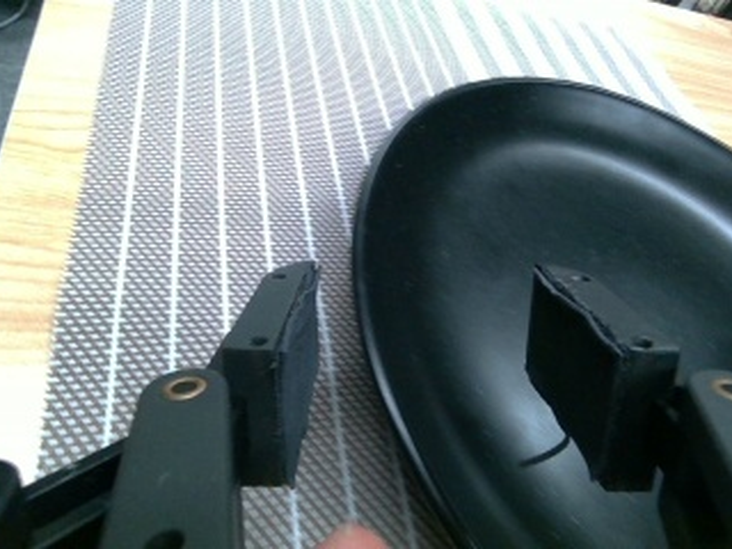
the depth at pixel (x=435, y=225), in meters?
It's 0.154 m away.
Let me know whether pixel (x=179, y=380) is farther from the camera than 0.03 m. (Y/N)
Y
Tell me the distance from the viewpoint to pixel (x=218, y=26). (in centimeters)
Roughly 20.4 cm.
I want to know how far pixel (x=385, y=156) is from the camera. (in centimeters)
That's 13.5 cm.
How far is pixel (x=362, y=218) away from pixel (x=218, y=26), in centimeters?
~14.3 cm
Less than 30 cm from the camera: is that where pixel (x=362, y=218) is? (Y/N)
Y
